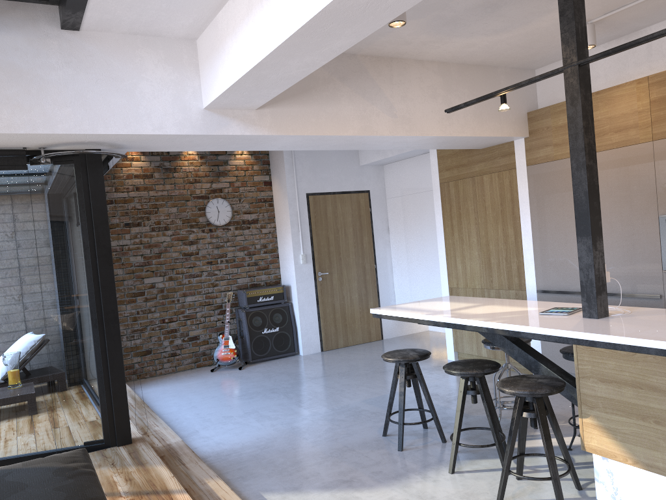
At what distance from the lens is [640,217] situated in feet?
14.5

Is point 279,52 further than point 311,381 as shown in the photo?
No

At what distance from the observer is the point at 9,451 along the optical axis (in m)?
3.88

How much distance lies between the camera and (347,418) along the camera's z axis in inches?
188

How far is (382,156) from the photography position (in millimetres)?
7582

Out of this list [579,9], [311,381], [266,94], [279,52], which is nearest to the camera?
[279,52]

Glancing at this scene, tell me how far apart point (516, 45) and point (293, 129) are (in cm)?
192

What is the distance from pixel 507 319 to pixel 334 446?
1586 mm

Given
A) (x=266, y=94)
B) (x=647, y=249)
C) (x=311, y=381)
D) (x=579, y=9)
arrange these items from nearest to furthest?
(x=579, y=9), (x=266, y=94), (x=647, y=249), (x=311, y=381)

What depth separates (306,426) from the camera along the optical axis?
468 centimetres

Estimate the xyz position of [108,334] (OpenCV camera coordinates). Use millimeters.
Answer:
(-1543, 517, 3960)

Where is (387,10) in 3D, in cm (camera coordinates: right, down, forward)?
(23, -104, 242)

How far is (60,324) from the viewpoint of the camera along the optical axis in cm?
393

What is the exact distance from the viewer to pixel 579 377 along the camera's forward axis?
295cm

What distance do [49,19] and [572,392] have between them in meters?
3.77

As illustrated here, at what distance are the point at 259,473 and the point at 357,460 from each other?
25.8 inches

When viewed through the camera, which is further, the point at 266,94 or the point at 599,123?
the point at 599,123

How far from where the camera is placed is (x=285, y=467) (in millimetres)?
3852

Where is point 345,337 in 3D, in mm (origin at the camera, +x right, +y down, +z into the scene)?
(174, 1076, 7898)

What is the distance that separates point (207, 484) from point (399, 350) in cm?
162

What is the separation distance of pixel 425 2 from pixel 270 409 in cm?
360

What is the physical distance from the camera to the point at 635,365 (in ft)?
8.77

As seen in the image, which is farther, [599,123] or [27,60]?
[599,123]
